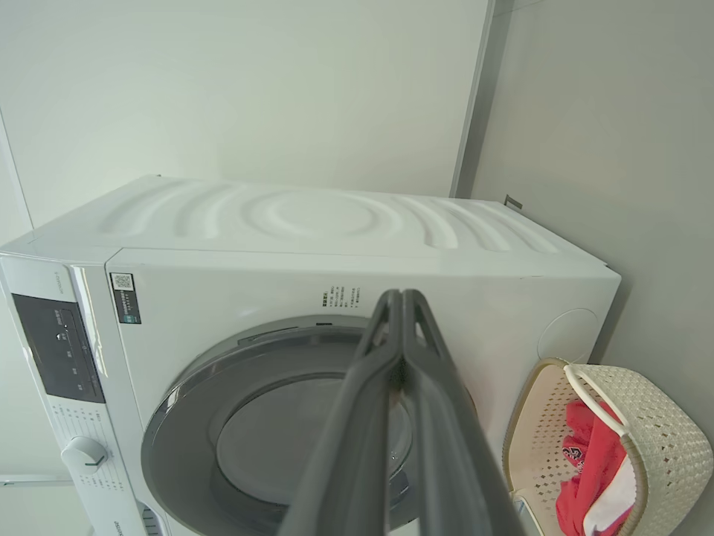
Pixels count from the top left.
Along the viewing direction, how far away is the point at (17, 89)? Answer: Approx. 693 millimeters
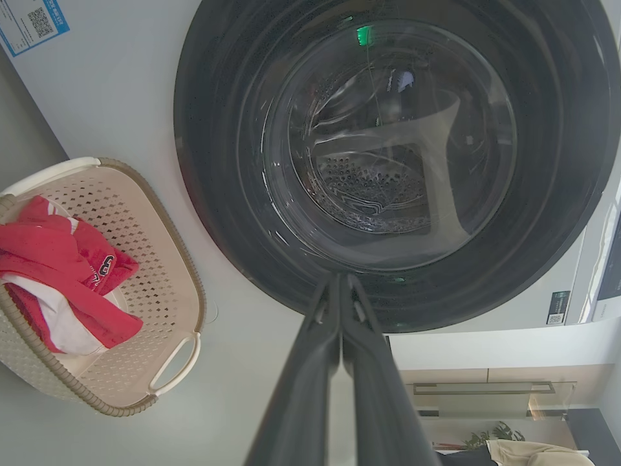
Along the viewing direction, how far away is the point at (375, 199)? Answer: Approx. 420 millimeters
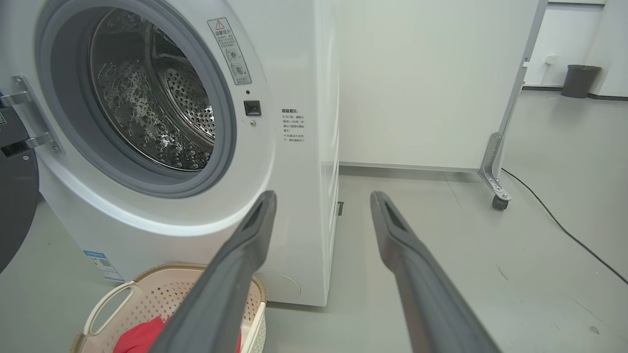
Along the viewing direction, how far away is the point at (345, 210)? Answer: Approx. 826 millimeters
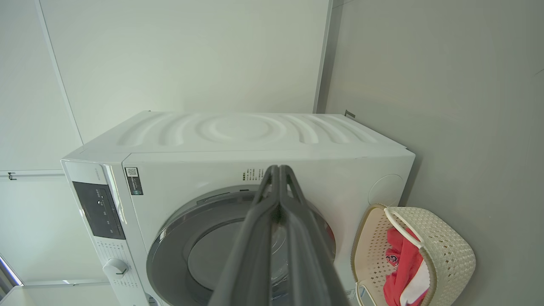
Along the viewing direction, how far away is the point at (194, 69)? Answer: Approx. 695 millimeters
